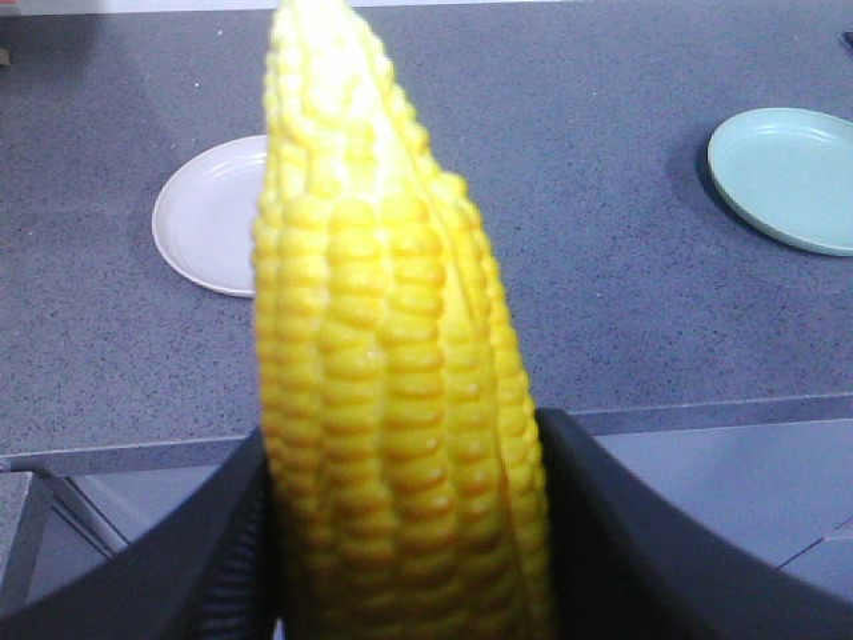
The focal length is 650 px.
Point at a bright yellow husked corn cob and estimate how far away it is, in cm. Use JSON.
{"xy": [401, 434], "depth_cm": 9.0}
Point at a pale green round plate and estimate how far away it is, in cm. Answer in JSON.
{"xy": [780, 163], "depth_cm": 65.5}
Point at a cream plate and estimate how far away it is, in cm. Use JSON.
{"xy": [205, 207], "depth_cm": 60.8}
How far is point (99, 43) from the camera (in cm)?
79.2
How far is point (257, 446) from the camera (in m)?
0.104
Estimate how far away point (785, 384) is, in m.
0.508
